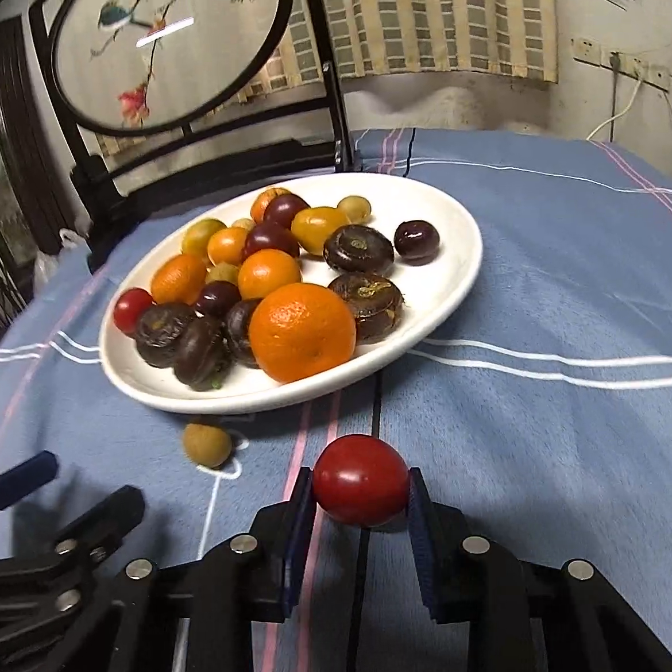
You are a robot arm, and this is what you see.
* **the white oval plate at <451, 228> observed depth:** 20 cm.
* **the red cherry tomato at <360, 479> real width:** 3 cm.
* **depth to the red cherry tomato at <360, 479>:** 11 cm.
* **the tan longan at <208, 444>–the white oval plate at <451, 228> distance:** 19 cm.
